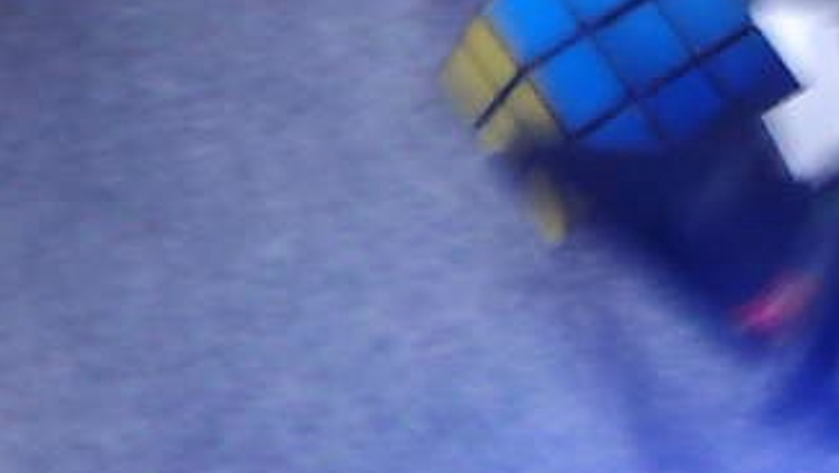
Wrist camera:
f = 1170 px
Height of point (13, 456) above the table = 0.00 m
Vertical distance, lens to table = 0.30 m
